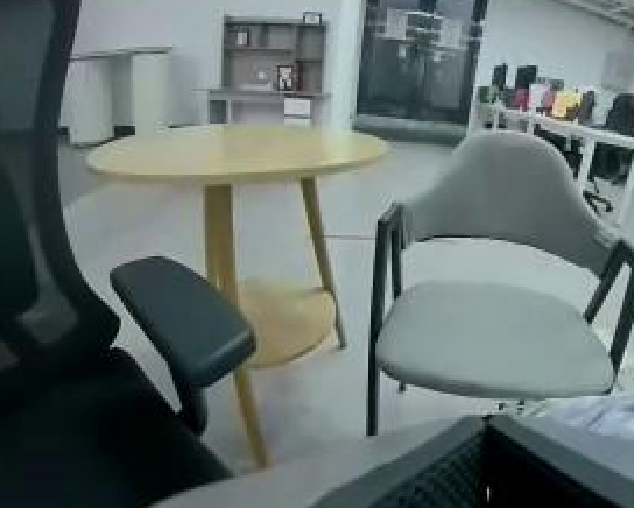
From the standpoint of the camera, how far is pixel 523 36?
3826 millimetres

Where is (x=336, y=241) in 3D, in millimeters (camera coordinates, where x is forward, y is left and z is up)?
(1976, -103, 69)

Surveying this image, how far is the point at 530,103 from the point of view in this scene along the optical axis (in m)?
2.83

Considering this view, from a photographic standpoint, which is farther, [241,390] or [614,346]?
[241,390]

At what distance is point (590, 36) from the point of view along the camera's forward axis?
140.16 inches

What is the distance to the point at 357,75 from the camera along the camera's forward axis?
4.68 metres

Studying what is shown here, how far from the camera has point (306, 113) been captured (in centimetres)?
268.0

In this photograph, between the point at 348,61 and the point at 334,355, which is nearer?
the point at 334,355

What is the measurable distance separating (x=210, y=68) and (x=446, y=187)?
2.90 metres

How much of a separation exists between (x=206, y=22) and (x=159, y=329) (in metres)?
3.25

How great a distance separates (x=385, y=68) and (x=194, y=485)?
516.1 centimetres

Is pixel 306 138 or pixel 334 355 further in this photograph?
pixel 334 355

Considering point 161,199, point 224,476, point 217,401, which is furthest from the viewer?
point 161,199

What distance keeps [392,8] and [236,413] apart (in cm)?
510.0

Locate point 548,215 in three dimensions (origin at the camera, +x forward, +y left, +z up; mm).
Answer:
(670, -510, 88)

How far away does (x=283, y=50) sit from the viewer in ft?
9.25

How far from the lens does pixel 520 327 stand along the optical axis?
58.5 centimetres

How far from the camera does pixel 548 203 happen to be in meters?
0.67

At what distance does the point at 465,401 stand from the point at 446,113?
4763 millimetres

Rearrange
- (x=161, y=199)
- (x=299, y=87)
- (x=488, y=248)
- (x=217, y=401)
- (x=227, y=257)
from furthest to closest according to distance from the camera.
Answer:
1. (x=299, y=87)
2. (x=161, y=199)
3. (x=488, y=248)
4. (x=217, y=401)
5. (x=227, y=257)

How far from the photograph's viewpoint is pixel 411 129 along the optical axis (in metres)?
4.84

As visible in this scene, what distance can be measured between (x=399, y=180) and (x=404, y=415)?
2.42 metres

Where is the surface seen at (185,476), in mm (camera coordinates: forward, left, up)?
(390, 165, -243)
